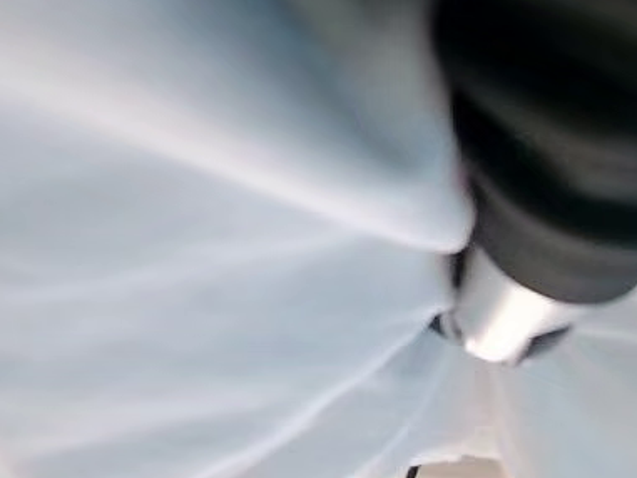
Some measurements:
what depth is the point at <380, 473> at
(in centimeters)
13.4
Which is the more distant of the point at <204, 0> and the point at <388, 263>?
point at <388, 263>
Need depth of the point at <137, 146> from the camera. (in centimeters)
7.6
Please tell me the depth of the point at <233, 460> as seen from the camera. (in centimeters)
10.2
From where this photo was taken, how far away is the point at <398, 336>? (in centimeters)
10.2
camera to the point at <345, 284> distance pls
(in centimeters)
9.7
